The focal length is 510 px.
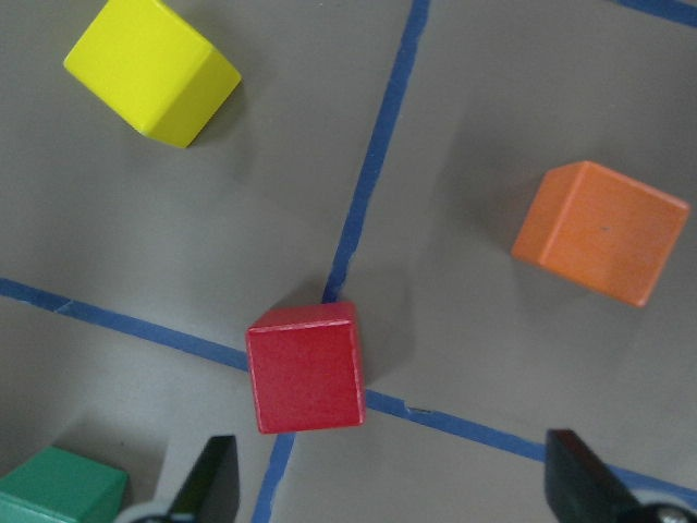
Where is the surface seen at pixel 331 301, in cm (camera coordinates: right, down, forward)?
(-1.0, 2.1, 27.2)

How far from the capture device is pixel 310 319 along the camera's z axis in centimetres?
23.0

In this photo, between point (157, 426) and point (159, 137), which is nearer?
point (159, 137)

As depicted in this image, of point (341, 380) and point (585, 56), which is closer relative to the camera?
point (341, 380)

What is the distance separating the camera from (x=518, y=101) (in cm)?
25.9

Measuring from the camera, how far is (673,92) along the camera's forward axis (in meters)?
0.256

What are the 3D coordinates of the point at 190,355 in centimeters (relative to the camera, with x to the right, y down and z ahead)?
(-8.8, 5.2, 27.7)

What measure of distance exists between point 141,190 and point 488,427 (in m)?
0.226

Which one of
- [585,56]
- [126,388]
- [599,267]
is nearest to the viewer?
[599,267]

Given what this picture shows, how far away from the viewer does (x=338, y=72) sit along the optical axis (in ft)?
0.859

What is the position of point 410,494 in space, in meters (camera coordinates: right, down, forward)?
(0.033, 0.128, 0.278)

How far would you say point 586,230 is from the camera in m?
0.215

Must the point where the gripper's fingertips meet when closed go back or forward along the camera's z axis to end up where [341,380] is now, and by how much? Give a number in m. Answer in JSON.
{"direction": "forward", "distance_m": 0.065}

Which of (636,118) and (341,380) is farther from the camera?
(636,118)

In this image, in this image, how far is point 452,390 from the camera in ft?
0.894

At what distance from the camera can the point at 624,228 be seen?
0.214m

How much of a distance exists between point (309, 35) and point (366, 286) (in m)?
0.133

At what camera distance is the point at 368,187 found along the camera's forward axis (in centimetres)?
26.6

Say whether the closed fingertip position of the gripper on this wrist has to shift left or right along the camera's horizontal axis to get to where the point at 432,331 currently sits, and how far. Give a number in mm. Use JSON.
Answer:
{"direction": "right", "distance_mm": 32}

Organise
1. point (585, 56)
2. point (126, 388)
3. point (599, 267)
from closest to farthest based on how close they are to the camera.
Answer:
point (599, 267) → point (585, 56) → point (126, 388)

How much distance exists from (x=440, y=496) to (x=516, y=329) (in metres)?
0.101

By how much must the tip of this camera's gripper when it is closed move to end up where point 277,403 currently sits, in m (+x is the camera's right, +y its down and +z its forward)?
(-0.045, 0.006, 0.067)

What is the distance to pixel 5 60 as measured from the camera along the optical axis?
0.269m

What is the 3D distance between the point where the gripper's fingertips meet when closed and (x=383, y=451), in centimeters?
12.6

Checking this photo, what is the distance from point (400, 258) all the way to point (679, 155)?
0.152 m

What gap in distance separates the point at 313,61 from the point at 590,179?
0.147 meters

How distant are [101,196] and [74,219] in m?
0.020
